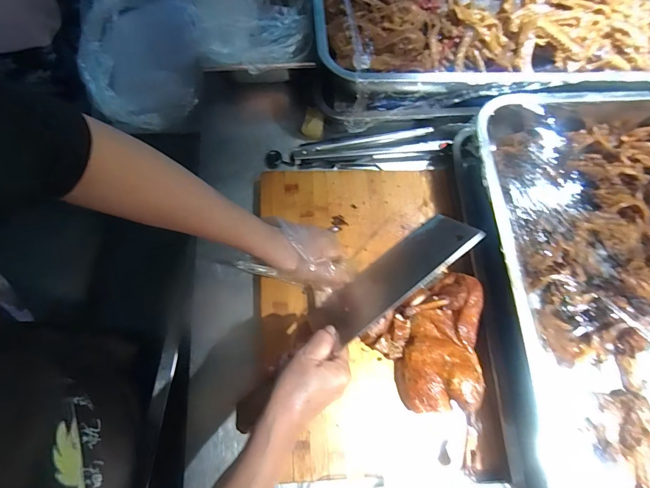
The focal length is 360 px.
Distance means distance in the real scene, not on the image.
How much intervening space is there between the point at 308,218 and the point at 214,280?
150 mm

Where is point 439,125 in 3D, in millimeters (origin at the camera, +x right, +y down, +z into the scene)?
(167, -174, 542)

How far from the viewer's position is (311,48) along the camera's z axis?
0.52 m

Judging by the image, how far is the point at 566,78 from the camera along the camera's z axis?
1.621 feet

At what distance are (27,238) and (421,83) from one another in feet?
4.13

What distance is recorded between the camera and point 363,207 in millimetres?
500

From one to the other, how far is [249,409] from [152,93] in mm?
514

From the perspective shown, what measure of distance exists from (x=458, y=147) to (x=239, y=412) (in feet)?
1.49

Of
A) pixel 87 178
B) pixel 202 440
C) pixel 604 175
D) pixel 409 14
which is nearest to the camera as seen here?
pixel 87 178

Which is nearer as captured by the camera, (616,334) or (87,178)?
(87,178)

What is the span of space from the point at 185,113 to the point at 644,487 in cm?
74.2

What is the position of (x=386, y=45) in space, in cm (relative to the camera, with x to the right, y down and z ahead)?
(8.8, -28.6, 53.1)

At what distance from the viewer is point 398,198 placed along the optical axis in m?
0.51

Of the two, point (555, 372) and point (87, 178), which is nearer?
point (87, 178)

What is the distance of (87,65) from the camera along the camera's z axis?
1.856 feet

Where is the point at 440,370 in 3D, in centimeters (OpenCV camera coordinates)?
(12.7, 14.0, 40.6)

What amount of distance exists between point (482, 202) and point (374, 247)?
208 mm

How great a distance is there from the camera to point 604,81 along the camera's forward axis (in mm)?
494

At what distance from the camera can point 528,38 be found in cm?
55.3

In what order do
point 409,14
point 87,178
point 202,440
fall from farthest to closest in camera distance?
1. point 409,14
2. point 202,440
3. point 87,178

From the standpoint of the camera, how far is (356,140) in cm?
53.8

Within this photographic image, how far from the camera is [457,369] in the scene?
0.40 meters
